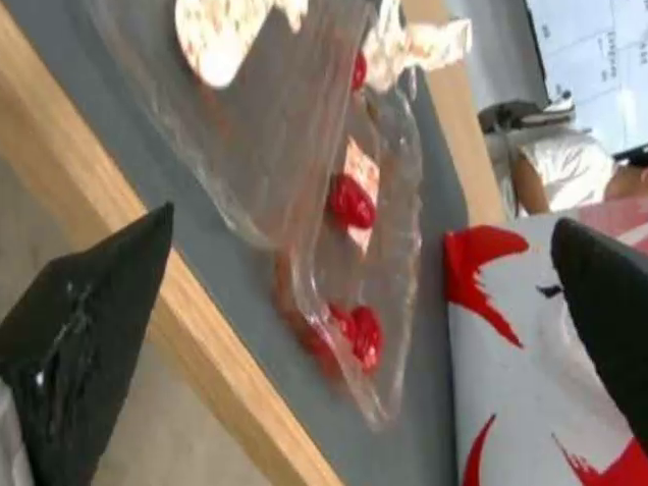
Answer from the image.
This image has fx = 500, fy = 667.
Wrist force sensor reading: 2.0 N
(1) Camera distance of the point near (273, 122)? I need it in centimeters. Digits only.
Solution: 25.2
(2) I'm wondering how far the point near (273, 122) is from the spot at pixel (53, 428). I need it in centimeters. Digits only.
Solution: 18.8
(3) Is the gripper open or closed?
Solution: It's open.
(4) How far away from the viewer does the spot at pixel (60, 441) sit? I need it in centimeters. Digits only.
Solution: 7.8
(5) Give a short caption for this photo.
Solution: A gripper hovers over a clear plastic bag holding red items on a grey surface with wooden edges.
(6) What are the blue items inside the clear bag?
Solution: They're red, not blue.
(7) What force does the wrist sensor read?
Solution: 2.0 N
